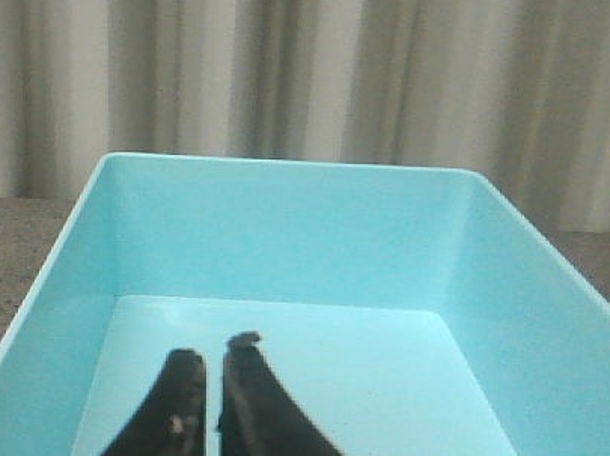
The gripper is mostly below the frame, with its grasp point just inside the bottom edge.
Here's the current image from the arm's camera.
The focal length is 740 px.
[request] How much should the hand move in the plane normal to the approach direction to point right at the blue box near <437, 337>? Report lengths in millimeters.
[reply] 147 millimeters right and 158 millimeters down
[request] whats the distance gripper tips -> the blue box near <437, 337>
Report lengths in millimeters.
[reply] 382 millimeters
